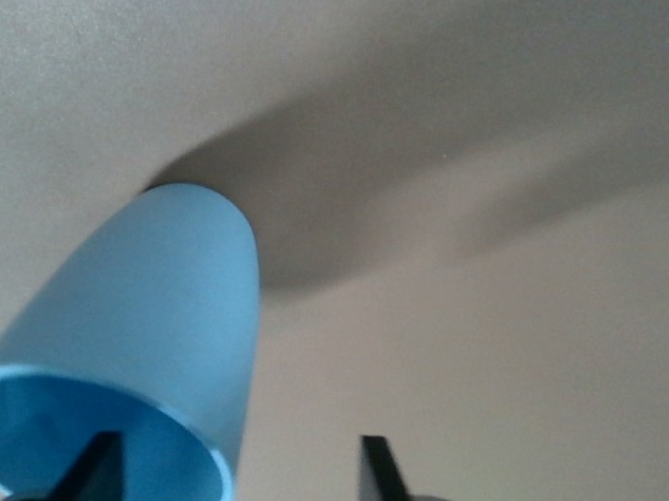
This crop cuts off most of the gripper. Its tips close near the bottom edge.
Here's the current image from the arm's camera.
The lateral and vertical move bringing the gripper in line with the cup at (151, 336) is 20 millimeters to the left and 48 millimeters up.
